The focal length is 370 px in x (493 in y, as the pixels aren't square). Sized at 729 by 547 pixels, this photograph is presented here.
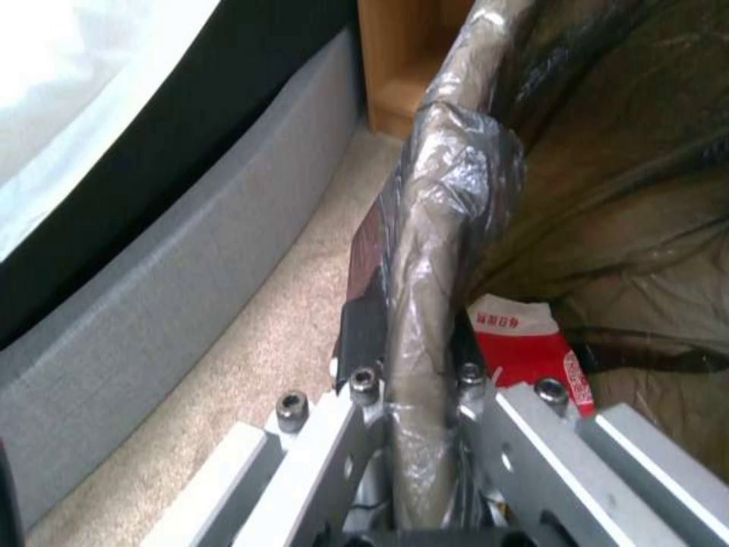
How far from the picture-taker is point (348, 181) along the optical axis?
2.333ft

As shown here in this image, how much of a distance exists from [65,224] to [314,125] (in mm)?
364

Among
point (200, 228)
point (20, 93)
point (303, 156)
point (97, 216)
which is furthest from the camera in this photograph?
point (303, 156)

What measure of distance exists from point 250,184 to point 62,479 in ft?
1.171

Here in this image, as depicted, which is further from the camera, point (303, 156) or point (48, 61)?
point (303, 156)

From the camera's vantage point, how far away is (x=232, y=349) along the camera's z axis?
0.549 meters

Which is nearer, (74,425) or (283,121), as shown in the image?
(74,425)

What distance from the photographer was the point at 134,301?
16.93 inches

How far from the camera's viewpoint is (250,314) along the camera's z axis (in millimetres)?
577

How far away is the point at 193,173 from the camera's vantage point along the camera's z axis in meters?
0.461

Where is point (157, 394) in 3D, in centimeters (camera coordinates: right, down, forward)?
(-28.2, 12.2, 50.2)

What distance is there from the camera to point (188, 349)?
51.8cm

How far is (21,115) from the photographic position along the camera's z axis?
0.307 metres

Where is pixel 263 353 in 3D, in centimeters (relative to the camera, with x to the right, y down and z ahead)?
(-14.7, 8.6, 54.1)

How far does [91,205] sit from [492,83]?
395 millimetres

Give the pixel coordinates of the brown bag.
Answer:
[448,229]

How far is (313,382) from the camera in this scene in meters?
0.513

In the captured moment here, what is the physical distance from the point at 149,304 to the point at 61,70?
20.6 cm
